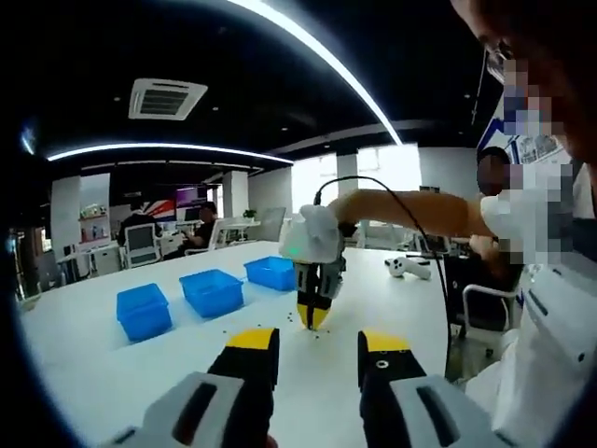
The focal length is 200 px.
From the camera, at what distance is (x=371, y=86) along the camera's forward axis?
2085 mm

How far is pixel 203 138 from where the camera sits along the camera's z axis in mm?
3067

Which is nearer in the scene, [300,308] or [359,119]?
[300,308]

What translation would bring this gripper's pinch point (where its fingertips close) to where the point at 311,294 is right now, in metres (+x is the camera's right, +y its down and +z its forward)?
(-0.002, 0.034, 0.185)

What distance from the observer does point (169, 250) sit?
236.2cm

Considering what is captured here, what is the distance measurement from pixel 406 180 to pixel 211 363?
4765 mm

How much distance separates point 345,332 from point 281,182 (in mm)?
5396

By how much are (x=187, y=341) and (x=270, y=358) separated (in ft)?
0.973

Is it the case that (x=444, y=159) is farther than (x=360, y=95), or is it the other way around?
(x=444, y=159)

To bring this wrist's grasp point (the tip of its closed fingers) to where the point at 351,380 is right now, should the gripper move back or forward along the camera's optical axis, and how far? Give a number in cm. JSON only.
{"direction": "forward", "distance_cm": 7.3}

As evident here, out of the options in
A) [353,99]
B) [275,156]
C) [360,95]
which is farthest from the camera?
[275,156]

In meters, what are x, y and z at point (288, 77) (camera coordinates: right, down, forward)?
(-0.325, -2.097, 1.853)

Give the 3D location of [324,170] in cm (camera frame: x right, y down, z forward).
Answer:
(26.0, -185.3, 491.1)

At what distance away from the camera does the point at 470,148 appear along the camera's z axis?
310.6cm

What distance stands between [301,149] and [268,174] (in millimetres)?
1319

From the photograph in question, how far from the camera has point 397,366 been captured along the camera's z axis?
67mm

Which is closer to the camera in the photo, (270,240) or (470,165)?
(270,240)

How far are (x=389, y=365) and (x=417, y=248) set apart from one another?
223.0 cm

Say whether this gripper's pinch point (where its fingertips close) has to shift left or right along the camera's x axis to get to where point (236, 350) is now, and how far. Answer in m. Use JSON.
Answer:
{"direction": "left", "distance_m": 0.034}

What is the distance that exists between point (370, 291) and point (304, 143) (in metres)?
4.486

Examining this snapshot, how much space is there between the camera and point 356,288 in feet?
1.613

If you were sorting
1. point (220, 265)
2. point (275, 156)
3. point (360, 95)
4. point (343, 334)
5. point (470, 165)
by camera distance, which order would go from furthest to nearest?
1. point (275, 156)
2. point (470, 165)
3. point (360, 95)
4. point (220, 265)
5. point (343, 334)

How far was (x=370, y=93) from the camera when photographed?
207.0cm

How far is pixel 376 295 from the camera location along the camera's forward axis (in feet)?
1.463

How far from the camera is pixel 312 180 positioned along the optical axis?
5.055 m

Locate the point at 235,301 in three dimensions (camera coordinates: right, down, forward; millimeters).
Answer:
(-175, 134, 401)

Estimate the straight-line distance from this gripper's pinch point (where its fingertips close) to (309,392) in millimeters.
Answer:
138
